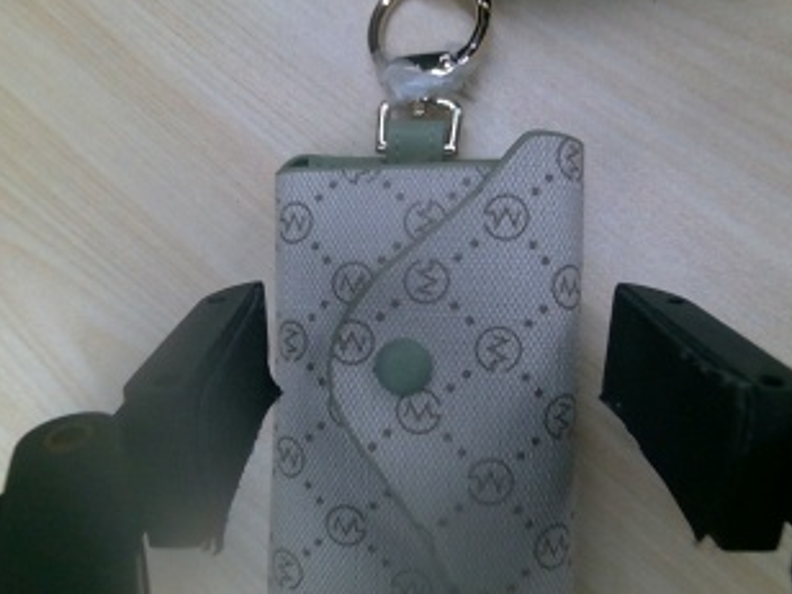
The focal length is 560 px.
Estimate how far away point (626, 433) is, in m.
0.12
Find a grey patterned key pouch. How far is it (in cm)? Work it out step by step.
Location: (430, 245)
Edge pixels: (277, 354), (575, 361)
Size in pixels = √((575 − 277)² + (361 − 354)²) = 298 px
Real size ≈ 5.9 cm
Depth = focal length × real size / size in pixels = 560 × 5.9 / 298 = 11.1 cm
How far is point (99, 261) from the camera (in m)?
0.15
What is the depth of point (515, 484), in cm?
10.3
